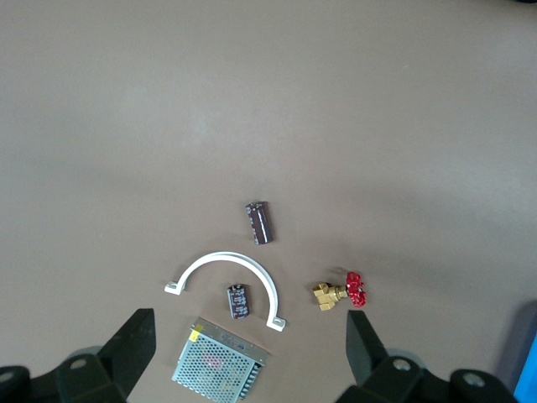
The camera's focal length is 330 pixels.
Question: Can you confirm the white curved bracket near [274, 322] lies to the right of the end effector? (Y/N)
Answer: Y

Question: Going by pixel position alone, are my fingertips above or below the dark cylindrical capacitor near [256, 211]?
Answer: below

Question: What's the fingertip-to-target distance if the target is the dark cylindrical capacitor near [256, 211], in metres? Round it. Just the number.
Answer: 0.33

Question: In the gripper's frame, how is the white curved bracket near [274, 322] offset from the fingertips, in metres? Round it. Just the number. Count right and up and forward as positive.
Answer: (0.02, -0.15, 0.33)

